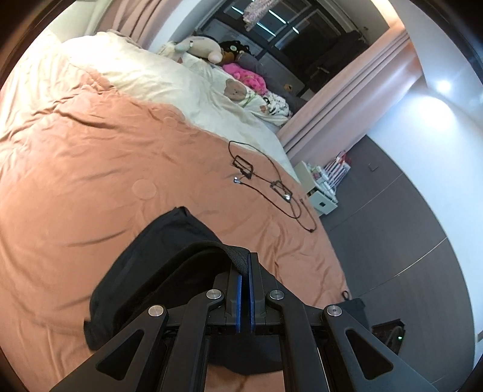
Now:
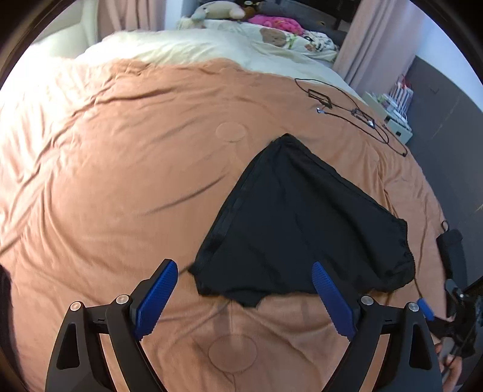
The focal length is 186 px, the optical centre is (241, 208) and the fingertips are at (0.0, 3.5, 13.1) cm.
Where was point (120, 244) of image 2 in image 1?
[41, 264]
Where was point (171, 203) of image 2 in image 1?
[82, 242]
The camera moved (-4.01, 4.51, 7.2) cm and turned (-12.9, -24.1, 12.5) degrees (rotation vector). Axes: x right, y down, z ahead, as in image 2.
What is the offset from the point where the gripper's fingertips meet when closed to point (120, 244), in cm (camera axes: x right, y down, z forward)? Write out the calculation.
In image 1: (41, 264)
Lens distortion: too large to triangulate
Depth ~ 19.5 cm
Right of the camera ~ -15.2 cm
Down from the camera ~ 4.5 cm
From the fingertips = (right, down, depth) - fingertips = (-15.2, 4.5, 19.5) - (0.0, 3.5, 13.1) = (-15.2, 1.0, 6.4) cm
Between the fingers? no
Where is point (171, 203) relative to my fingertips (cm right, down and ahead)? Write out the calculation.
In image 1: (82, 242)
Lens distortion: too large to triangulate
Depth ~ 23.9 cm
Right of the camera ~ -9.5 cm
Down from the camera ~ -0.7 cm
From the fingertips = (right, down, depth) - fingertips = (-9.5, -0.7, 23.9) - (0.0, 3.5, 13.1) = (-9.5, -4.2, 10.8) cm
Between the fingers? no
